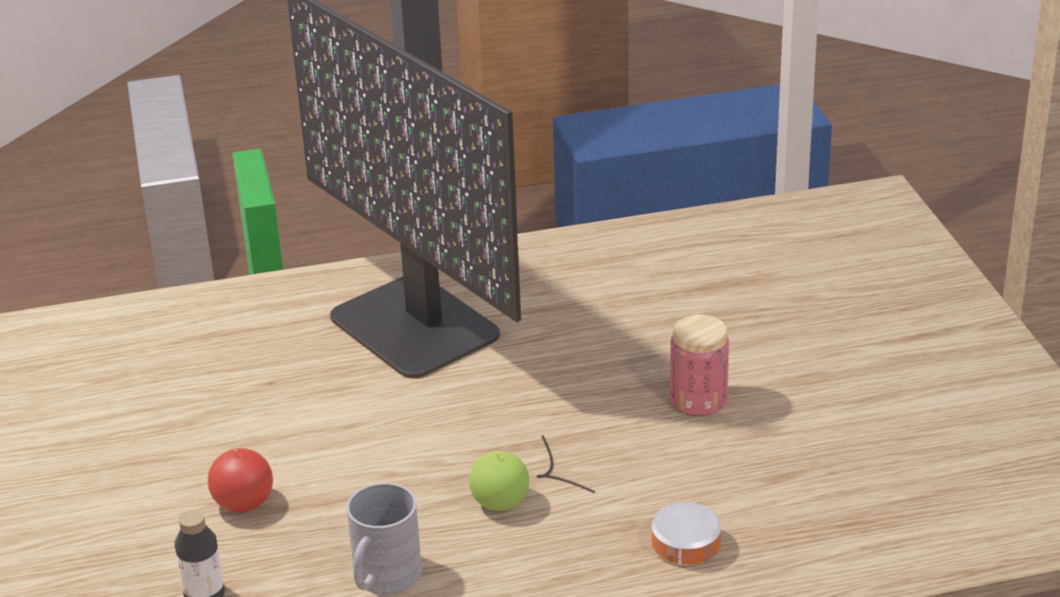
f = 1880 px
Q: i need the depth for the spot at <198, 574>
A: The image puts the spot at <198, 574> at a depth of 2.22 m.
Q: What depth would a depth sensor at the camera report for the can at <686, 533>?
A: The z-distance from the camera to the can at <686, 533> is 2.27 m.
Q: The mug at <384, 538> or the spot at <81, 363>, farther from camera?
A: From the camera's viewpoint, the farther of the mug at <384, 538> and the spot at <81, 363> is the spot at <81, 363>.
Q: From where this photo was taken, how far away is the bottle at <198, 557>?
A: Relative to the camera, the bottle at <198, 557> sits at a depth of 2.20 m.
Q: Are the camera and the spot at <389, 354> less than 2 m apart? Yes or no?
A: No
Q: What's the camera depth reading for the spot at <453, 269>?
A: The spot at <453, 269> lies at roughly 2.56 m from the camera.
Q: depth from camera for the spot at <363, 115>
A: The camera depth at the spot at <363, 115> is 2.60 m.
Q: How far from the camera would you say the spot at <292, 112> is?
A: From the lens, the spot at <292, 112> is about 4.96 m away.
